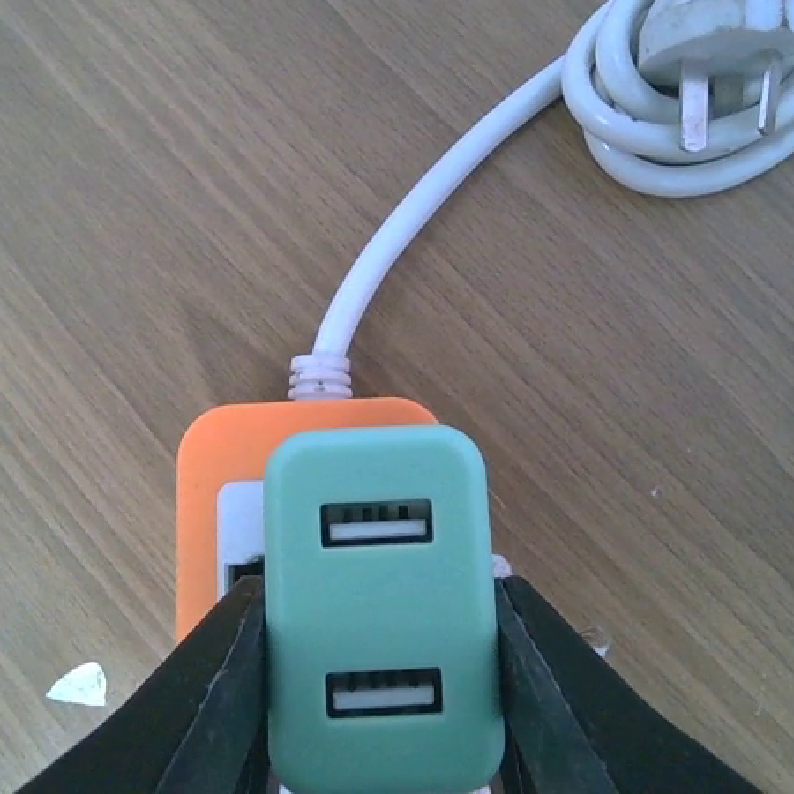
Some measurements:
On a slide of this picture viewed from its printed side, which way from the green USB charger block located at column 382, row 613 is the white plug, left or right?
Right.
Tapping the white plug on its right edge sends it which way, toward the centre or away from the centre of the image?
Toward the centre.
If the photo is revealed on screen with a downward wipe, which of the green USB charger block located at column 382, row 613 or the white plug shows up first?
The white plug.
